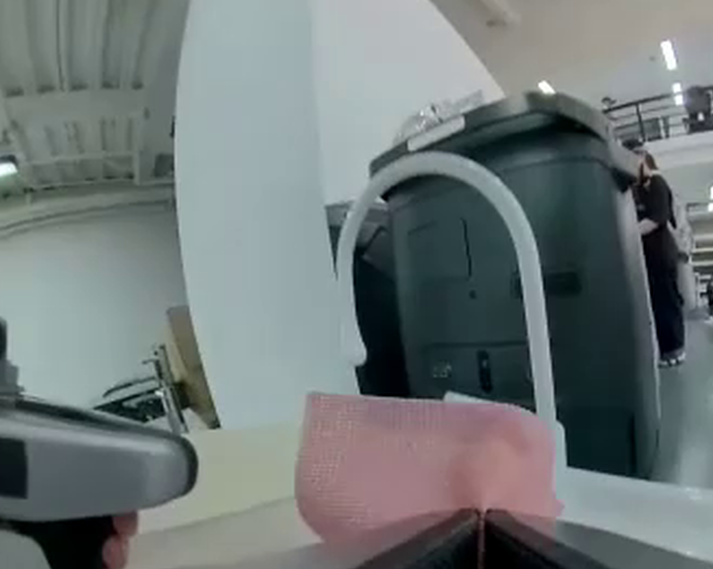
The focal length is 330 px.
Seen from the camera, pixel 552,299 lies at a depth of 48.1 cm.
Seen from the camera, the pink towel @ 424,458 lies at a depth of 11.3 cm.
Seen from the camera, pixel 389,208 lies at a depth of 81.2 cm.
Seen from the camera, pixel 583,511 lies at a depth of 21.1 cm.
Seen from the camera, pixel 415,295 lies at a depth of 73.0 cm.
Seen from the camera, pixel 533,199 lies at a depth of 50.5 cm.
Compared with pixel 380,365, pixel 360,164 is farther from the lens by 88.8 cm.
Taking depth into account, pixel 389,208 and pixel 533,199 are 37.4 cm apart.
